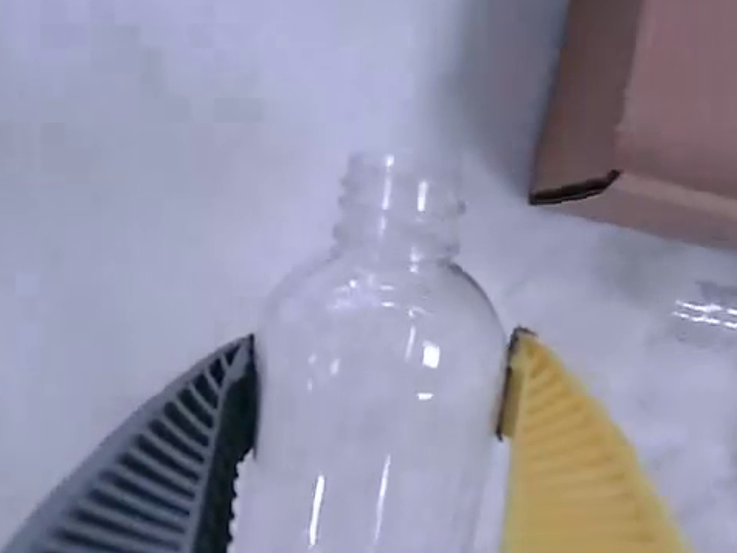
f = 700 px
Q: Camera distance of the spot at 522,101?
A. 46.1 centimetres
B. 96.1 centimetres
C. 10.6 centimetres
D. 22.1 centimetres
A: D.
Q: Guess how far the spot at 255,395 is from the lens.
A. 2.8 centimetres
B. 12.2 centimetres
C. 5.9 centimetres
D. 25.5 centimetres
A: B.
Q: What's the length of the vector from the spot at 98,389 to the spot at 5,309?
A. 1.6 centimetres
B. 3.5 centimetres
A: B.
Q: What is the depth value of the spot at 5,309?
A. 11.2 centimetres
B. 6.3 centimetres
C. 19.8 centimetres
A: C.
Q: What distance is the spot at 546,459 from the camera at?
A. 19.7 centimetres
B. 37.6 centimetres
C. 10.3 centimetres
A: C.
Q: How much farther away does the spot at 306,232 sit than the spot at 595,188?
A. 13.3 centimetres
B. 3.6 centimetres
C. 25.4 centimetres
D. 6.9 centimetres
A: B.
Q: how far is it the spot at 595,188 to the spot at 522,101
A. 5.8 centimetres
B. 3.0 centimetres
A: A.
